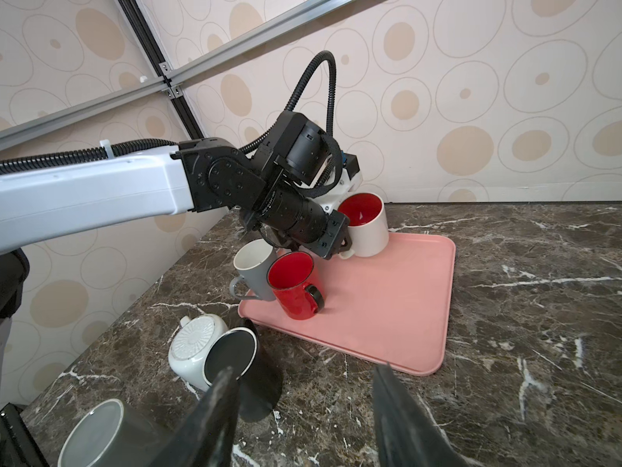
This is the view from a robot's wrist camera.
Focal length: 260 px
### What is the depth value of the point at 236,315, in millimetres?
About 537 millimetres from the camera.

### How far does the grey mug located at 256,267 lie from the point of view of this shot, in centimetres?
The camera is 46.7 centimetres from the grey mug located at 256,267.

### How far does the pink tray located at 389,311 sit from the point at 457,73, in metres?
~0.429 metres

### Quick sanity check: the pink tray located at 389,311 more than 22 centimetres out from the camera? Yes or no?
Yes

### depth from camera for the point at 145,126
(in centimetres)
The camera is 74.7 centimetres from the point at 145,126.

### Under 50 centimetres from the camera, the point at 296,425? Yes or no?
Yes

